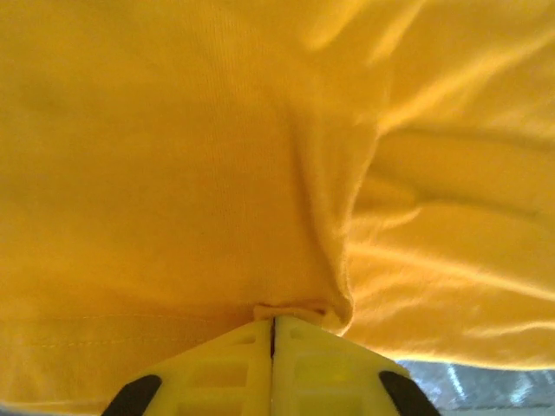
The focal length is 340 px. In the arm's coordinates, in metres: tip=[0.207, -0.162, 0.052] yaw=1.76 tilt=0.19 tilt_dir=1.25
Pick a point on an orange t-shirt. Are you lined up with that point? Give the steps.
Orange t-shirt: at (173, 173)
Going straight down, the gripper lands at: (269, 294)
Offset right in the picture: about -0.025 m
Offset up in the picture: about 0.035 m
Picture right, in the arm's axes = (cos(yaw), sin(yaw)) = (cos(1.76), sin(1.76)) = (-0.188, 0.982)
Picture up, in the arm's axes = (-sin(yaw), cos(yaw)) = (-0.982, -0.188)
Move = offset right * picture right + offset up * picture up = -0.025 * (-0.188, 0.982) + 0.035 * (-0.982, -0.188) = (-0.030, -0.031) m
Goal = tip + move = (0.207, -0.162) + (-0.030, -0.031) = (0.177, -0.193) m
Length of the move = sqrt((-0.030)^2 + (-0.031)^2) = 0.043 m
Lined up (within 0.02 m)? 0.043 >= 0.02, so no
